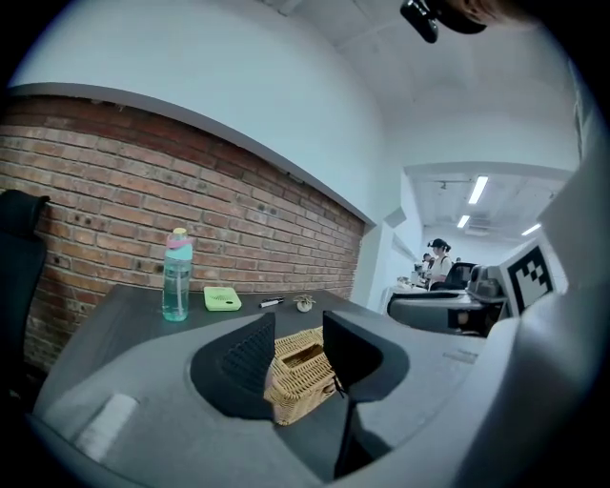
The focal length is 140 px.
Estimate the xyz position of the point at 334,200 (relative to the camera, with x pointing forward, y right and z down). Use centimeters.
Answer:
(105.8, 24.3, -30.8)

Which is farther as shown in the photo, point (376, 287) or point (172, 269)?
point (376, 287)

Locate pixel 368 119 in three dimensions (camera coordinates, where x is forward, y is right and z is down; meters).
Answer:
(1.127, 0.674, -1.236)

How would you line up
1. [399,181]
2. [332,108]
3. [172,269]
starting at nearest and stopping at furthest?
[172,269] < [332,108] < [399,181]

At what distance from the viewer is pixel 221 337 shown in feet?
0.212

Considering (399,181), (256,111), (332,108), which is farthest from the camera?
(399,181)

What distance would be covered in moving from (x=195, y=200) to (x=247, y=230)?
0.262m

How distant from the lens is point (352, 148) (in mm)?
943

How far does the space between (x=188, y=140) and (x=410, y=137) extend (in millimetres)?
2041

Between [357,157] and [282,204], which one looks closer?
[282,204]

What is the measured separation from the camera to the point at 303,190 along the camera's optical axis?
85.6cm

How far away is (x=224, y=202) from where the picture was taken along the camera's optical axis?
57.6 cm

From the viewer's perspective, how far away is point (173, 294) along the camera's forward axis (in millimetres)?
315

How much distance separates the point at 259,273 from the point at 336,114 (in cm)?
115.1

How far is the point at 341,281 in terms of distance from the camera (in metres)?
1.256

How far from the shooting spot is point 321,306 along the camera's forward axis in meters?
0.734

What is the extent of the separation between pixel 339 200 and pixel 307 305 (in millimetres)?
718

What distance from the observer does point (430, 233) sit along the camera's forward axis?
3.816m

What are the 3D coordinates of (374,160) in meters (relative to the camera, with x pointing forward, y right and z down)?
(1.208, 0.701, -0.784)

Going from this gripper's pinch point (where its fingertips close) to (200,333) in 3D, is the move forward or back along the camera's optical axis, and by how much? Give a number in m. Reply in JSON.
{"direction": "back", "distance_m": 0.045}

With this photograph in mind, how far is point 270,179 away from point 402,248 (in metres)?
2.836

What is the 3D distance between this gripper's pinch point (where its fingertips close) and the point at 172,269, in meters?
0.409

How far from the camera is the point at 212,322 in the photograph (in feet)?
1.236

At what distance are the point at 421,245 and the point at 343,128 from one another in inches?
194.16

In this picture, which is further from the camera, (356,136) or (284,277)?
(356,136)

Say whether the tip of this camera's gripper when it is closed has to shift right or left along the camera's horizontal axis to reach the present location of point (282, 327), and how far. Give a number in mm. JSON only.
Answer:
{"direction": "left", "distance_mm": 78}

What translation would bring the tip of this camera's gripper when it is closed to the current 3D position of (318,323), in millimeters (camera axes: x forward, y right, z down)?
(435, 61, 289)
